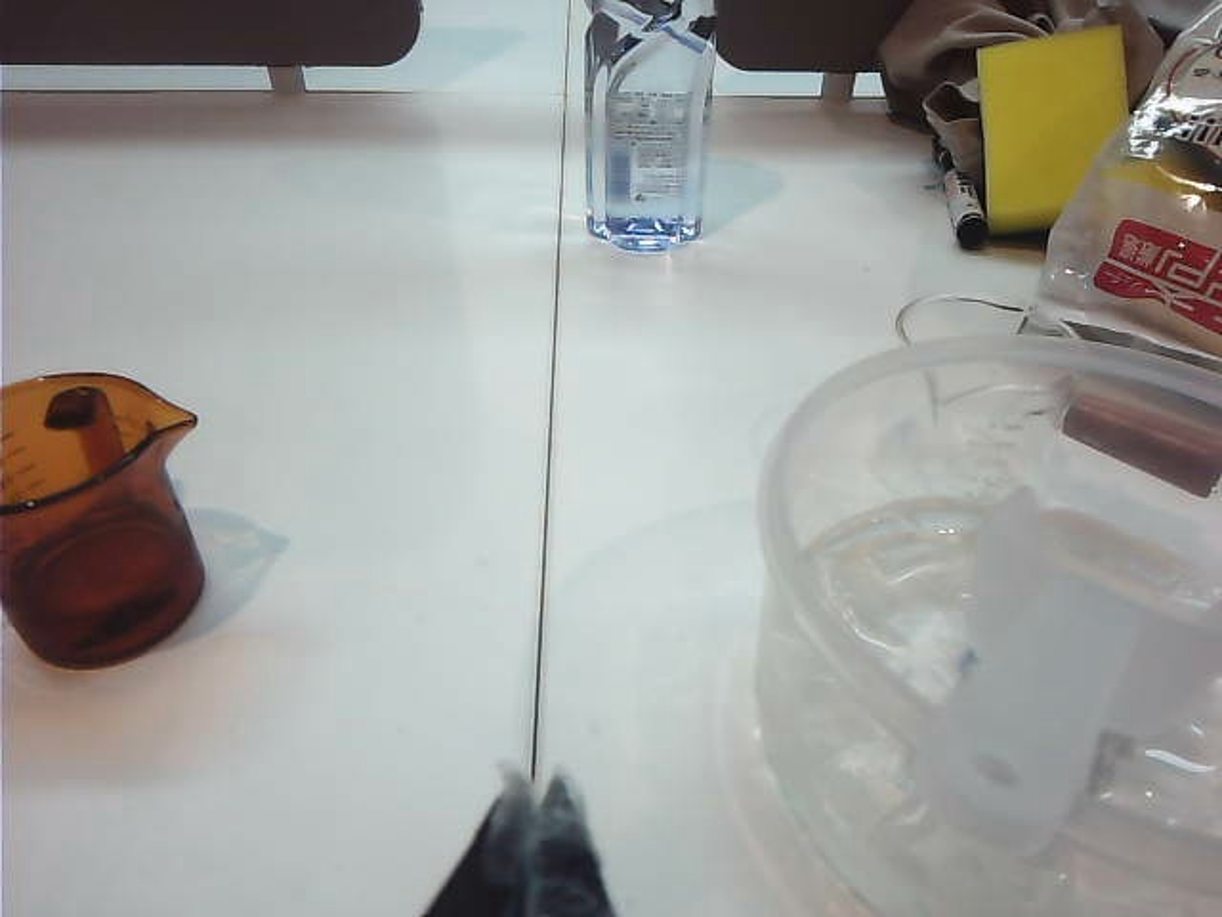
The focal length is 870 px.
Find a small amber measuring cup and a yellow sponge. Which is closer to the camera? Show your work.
Small amber measuring cup: at (100, 554), depth ≈ 22.3 cm
Yellow sponge: at (1054, 100), depth ≈ 44.4 cm
Compare the depths: 22.3 < 44.4
Answer: small amber measuring cup
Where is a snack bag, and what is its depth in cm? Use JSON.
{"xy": [1135, 243], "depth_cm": 34.1}
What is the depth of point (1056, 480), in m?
0.264
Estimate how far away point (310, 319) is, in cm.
38.8
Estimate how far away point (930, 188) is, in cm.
52.3
